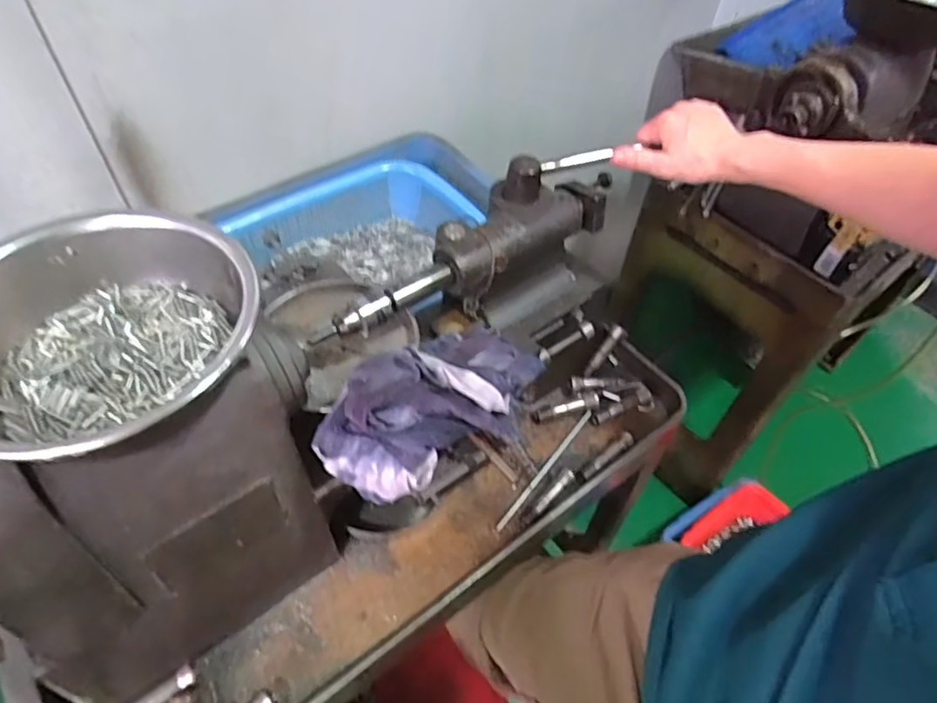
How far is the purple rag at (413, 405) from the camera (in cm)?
45.0
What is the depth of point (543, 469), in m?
0.66
